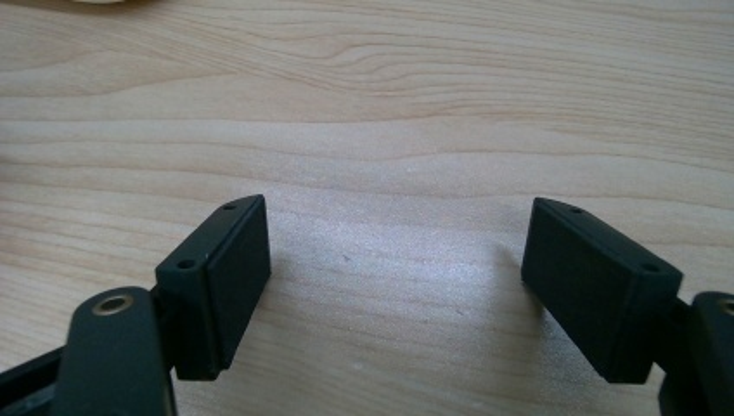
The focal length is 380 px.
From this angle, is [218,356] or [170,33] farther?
[170,33]

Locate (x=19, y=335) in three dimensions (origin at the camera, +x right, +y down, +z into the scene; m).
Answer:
(-0.087, 0.032, 0.094)

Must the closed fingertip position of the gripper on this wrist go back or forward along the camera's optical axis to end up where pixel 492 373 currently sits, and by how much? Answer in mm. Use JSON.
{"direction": "back", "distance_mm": 22}

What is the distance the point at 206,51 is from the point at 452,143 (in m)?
0.100

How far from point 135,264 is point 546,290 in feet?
0.346

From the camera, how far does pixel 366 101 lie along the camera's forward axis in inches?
5.22

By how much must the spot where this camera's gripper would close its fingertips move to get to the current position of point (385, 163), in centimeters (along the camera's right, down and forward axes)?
(-0.3, -2.0, 0.8)

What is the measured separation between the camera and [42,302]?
9.8cm

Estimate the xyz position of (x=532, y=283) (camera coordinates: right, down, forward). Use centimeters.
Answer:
(4.3, 2.0, 9.8)

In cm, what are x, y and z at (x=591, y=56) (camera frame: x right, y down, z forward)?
(8.8, -5.9, 14.6)

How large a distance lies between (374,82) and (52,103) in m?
0.114

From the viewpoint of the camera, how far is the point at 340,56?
0.471 feet

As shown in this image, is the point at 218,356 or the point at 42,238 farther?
the point at 42,238

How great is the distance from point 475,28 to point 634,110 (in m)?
0.067

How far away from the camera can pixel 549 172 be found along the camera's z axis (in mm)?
119

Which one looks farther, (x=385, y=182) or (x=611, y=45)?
(x=611, y=45)

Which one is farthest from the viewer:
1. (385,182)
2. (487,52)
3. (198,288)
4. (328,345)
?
(487,52)

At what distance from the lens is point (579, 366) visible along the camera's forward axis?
0.091 m

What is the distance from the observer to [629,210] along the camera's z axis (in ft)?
0.370

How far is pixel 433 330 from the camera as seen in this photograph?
0.313 feet

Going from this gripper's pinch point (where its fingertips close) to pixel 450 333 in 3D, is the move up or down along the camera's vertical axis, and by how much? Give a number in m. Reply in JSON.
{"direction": "down", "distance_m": 0.025}

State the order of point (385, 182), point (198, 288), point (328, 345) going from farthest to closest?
point (385, 182) > point (328, 345) > point (198, 288)

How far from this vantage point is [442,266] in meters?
0.104

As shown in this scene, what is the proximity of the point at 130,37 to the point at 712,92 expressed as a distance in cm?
22.2

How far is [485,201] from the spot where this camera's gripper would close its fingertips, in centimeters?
2.8

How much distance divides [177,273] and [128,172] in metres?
0.076

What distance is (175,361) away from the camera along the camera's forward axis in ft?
0.207
